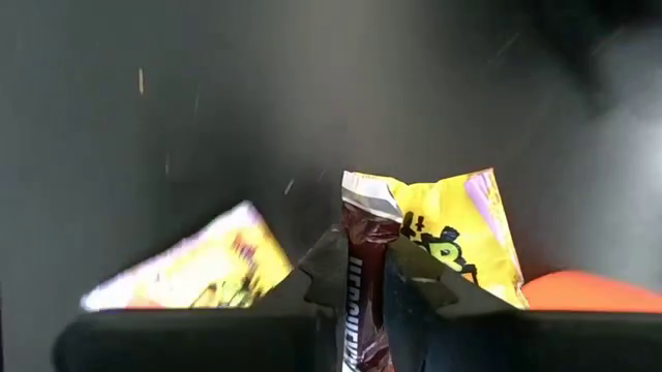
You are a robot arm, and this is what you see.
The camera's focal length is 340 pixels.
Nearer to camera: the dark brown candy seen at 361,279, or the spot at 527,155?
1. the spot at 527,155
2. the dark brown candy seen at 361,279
2
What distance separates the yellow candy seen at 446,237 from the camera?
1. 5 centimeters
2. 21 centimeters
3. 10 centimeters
3
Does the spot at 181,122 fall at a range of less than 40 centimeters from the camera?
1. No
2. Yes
2
